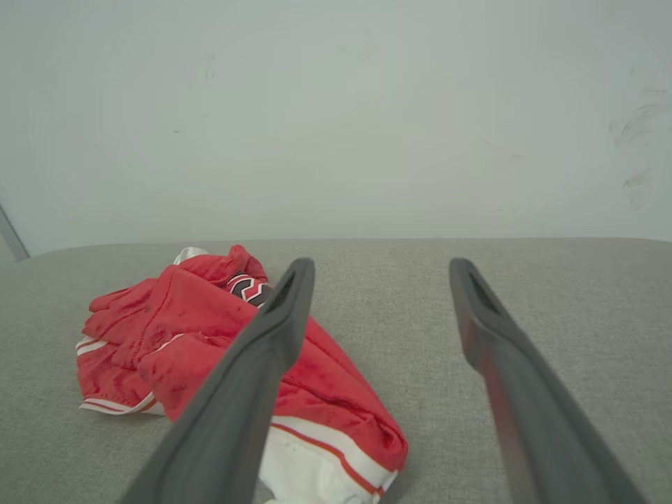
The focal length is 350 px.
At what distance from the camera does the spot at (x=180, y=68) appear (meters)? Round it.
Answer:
approximately 0.67 m
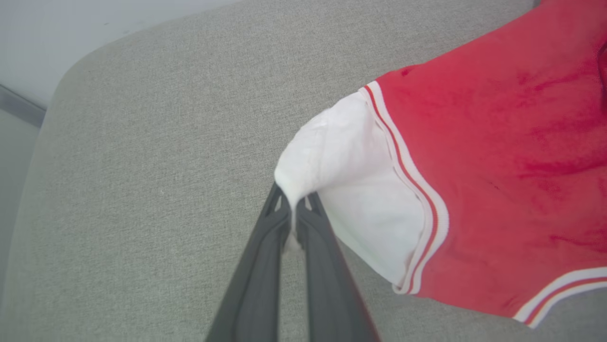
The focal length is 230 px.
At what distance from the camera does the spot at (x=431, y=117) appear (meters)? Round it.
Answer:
approximately 0.20 m
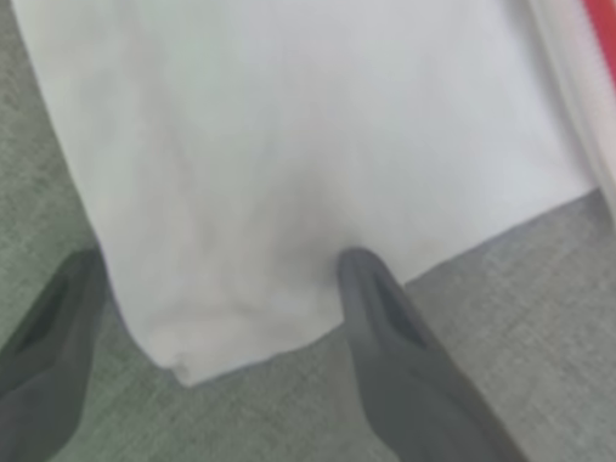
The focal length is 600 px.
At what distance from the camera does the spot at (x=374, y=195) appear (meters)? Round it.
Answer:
approximately 0.10 m
